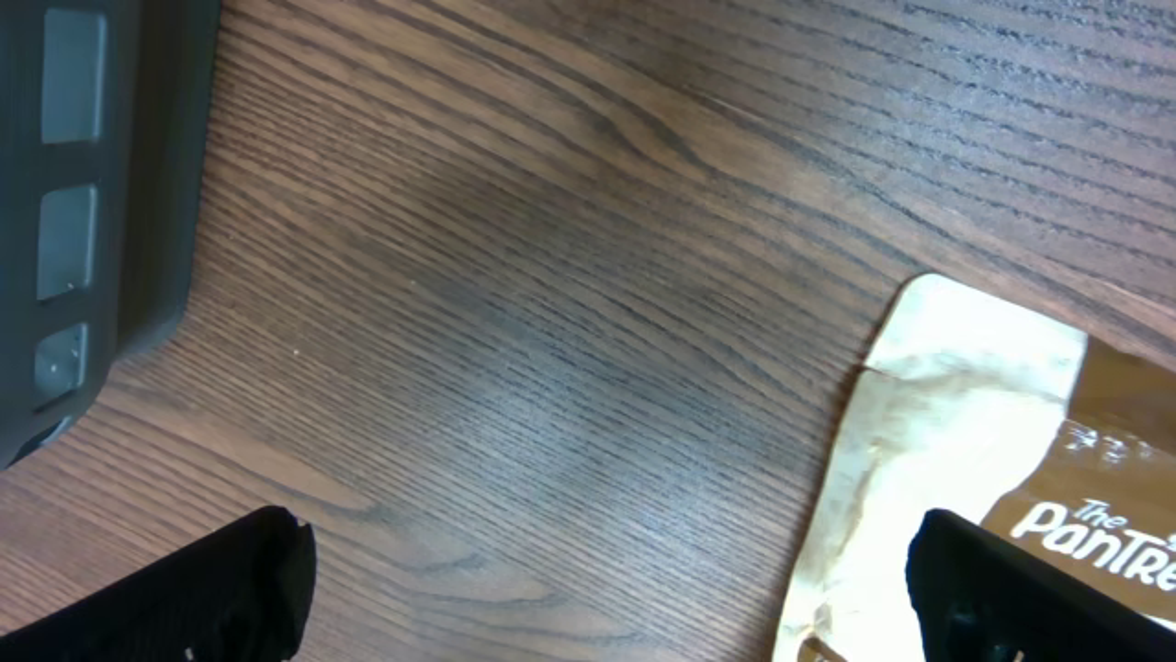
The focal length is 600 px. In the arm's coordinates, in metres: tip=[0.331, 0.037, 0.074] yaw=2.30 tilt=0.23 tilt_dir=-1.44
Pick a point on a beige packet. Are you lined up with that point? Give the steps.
Beige packet: pixel (1006, 429)
Spot straight below the gripper: (643, 362)
Error right in the image ≈ 0.093 m
Error up in the image ≈ -0.007 m
Image right, in the arm's axes = (cos(yaw), sin(yaw)) = (cos(2.30), sin(2.30)) = (-0.666, 0.746)
Image up, in the arm's axes = (-sin(yaw), cos(yaw)) = (-0.746, -0.666)
Move = error right × image right + error up × image up = 0.093 × (-0.666, 0.746) + (-0.007) × (-0.746, -0.666) = (-0.057, 0.074) m
New position = tip + move = (0.331, 0.037) + (-0.057, 0.074) = (0.274, 0.111) m
Distance to move = √((-0.057)² + 0.074²) = 0.093 m
Lined up (within 0.02 m)? 0.093 ≥ 0.02, so no
